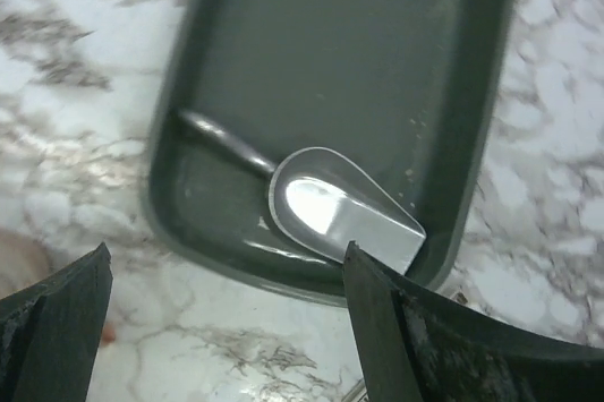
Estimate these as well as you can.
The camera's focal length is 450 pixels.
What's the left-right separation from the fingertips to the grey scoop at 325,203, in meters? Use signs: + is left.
-0.079
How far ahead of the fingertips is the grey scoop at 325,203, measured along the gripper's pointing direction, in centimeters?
17.1
